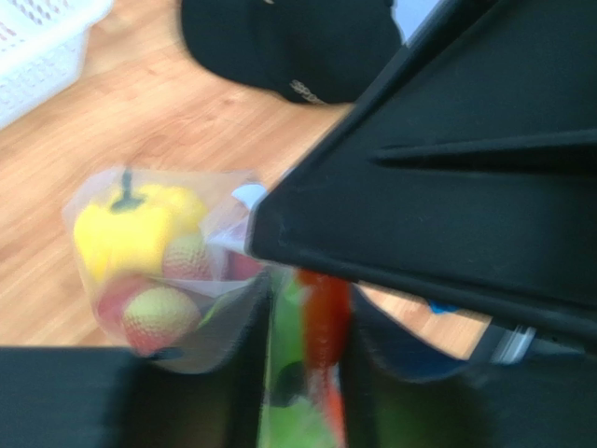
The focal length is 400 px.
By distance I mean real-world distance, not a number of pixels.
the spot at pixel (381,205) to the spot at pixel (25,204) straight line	367 mm
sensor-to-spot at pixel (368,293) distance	404 mm
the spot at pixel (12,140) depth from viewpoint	361 mm
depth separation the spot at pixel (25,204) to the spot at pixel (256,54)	97 mm
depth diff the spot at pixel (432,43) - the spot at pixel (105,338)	-258 mm
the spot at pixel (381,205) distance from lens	73 mm
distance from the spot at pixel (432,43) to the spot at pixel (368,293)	355 mm
